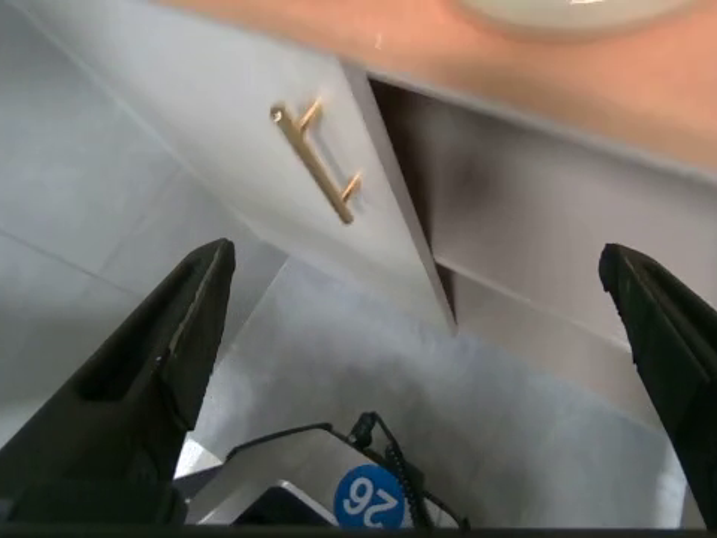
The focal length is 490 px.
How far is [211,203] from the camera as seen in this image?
0.81 meters

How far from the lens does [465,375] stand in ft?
2.87

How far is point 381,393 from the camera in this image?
91.5 cm

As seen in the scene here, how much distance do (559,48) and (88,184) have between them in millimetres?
602

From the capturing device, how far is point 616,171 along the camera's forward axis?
1.749 feet

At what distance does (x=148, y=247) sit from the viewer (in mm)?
750

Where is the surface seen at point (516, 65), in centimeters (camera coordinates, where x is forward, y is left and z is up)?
(19.0, -6.3, 8.1)

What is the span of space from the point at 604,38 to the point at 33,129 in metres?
0.58

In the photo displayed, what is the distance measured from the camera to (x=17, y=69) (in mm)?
510

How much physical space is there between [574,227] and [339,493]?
1.497ft

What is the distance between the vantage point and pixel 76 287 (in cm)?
69.0

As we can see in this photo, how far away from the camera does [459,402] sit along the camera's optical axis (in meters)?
0.86

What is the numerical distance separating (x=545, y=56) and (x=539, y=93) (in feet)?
0.06

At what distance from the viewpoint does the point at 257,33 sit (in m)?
0.24

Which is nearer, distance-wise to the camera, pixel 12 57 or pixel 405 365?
pixel 12 57

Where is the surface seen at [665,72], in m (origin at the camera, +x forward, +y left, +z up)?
(0.172, -0.113, 0.072)

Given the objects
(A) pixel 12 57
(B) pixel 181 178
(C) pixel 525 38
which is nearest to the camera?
(C) pixel 525 38

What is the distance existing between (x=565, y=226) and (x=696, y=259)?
13.4 cm

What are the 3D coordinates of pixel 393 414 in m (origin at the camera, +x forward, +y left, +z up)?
(0.896, -0.067, -0.268)

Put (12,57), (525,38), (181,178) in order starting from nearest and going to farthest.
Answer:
(525,38), (12,57), (181,178)

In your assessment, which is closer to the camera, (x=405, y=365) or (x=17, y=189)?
(x=17, y=189)

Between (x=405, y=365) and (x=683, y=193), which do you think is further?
(x=405, y=365)

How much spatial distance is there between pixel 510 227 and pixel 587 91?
1.270 ft
